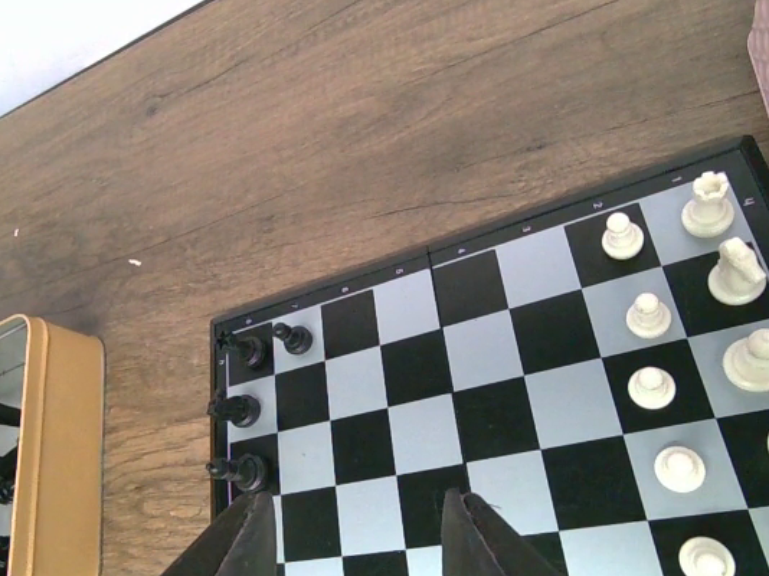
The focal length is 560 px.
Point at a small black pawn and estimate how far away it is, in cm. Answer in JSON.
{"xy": [241, 411], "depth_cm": 29.3}
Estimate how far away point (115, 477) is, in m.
0.360
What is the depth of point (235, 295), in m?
0.358
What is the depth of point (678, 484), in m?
0.197
